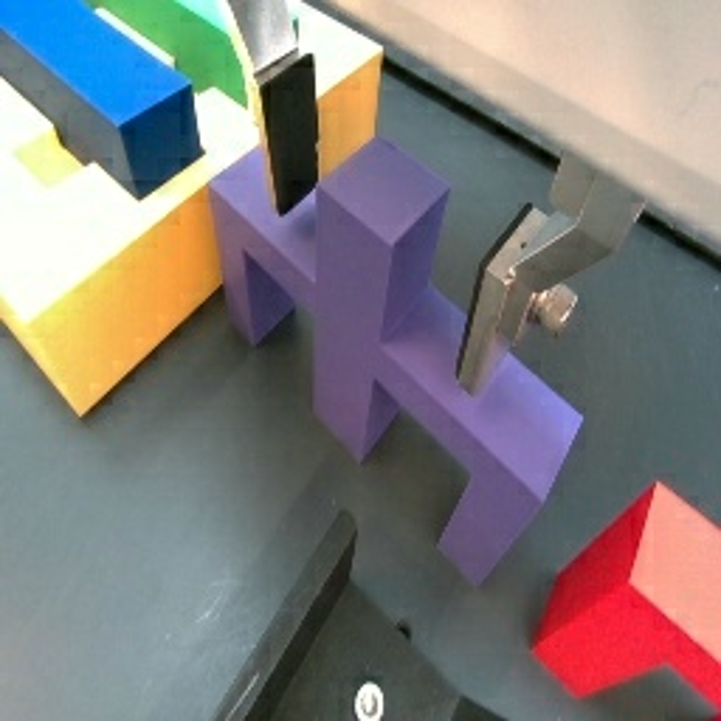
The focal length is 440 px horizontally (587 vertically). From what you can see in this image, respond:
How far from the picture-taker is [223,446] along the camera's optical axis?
7.92 inches

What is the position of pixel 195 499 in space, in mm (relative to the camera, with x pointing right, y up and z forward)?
(-67, -45, 189)

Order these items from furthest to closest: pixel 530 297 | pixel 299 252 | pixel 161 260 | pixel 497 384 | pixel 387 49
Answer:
1. pixel 387 49
2. pixel 161 260
3. pixel 299 252
4. pixel 497 384
5. pixel 530 297

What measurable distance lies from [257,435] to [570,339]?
0.582 ft

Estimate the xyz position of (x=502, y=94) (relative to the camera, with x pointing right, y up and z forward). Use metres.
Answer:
(0.024, 0.032, 0.069)

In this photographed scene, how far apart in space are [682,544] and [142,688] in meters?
0.179

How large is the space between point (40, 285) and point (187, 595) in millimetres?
105

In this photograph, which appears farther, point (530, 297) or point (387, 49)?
point (387, 49)

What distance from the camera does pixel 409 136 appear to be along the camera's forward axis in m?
0.331

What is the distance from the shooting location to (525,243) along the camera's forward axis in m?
0.113

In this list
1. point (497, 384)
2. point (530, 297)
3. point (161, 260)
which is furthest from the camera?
point (161, 260)

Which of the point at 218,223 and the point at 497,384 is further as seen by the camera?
the point at 218,223

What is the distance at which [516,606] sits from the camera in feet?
0.587

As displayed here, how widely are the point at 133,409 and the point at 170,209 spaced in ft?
0.237

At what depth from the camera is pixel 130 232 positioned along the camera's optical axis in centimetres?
18.3

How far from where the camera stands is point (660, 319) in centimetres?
26.3

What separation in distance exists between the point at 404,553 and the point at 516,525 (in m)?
0.058

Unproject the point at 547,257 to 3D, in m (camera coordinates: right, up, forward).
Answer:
(0.044, 0.017, 0.099)

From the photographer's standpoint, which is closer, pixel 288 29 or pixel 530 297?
pixel 530 297

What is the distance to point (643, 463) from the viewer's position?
0.705 feet

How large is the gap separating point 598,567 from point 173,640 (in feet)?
0.500

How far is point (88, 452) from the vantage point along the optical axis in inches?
7.66

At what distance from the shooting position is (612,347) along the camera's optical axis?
0.249m
